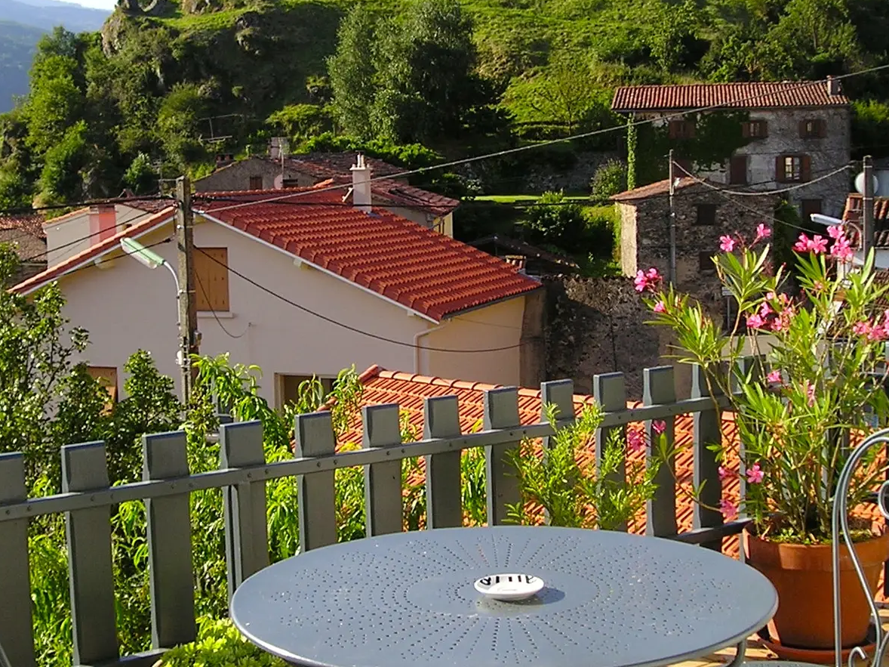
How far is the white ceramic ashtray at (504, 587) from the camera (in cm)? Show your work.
Edge pixels: (473, 585), (545, 585)
Real size ≈ 13.0 cm
Size in the image = 545 - 473 = 72 px
Focal length ≈ 1190 px
Distance = focal length * real size / size in the image = 1190 * 13.0 / 72 = 214.9 cm
